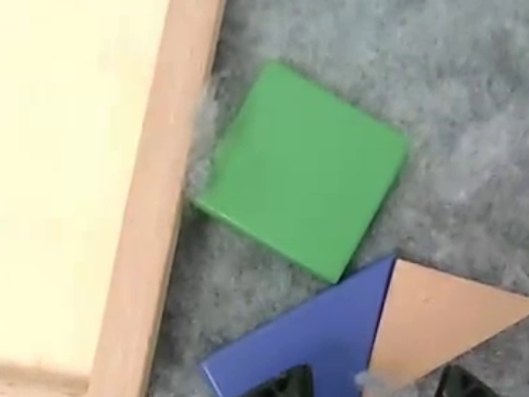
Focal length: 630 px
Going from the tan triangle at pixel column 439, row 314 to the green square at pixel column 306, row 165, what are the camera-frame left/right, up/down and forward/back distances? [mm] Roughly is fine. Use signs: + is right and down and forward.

(-29, -32, -2)

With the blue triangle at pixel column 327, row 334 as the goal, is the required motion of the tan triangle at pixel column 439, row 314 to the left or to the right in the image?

left

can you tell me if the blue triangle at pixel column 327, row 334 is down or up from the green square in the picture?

down

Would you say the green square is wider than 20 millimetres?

yes

